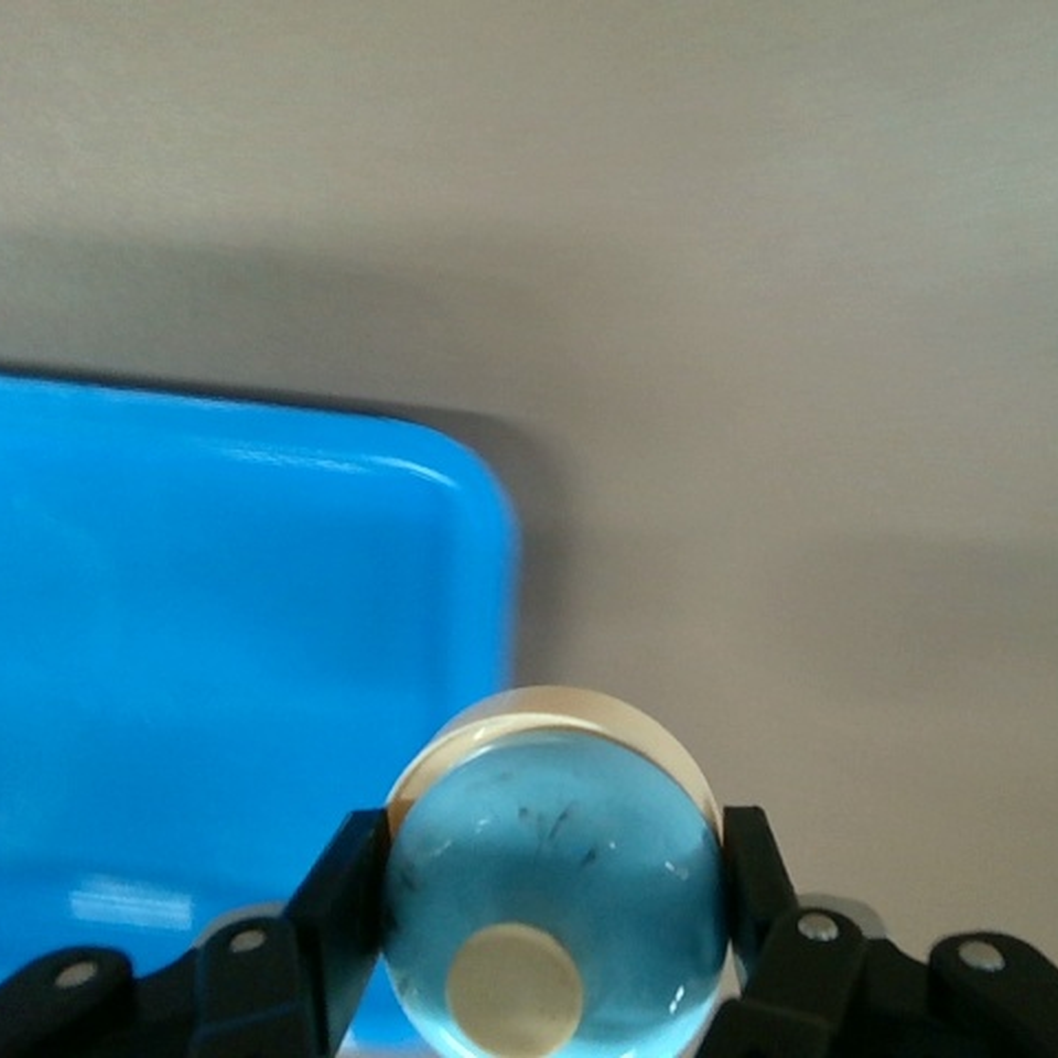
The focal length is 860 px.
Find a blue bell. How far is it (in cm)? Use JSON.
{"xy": [554, 882], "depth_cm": 12.4}
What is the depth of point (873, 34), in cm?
24.9
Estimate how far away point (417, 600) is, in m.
0.31
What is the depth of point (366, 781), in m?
0.34
